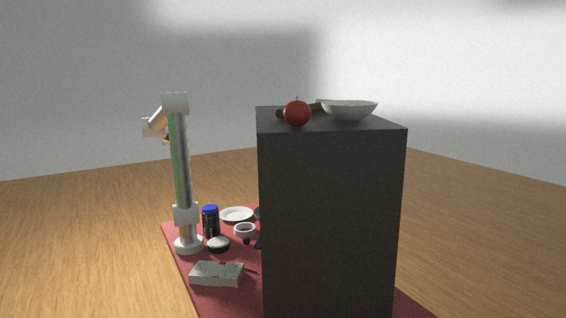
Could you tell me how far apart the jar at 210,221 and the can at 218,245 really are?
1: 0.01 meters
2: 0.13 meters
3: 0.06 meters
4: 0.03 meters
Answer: 2
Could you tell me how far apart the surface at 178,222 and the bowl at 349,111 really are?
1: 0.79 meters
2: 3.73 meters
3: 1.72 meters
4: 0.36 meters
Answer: 1
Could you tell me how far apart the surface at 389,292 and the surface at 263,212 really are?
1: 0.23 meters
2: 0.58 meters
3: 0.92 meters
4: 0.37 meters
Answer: 4
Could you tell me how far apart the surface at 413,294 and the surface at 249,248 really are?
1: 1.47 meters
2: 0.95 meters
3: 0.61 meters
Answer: 1
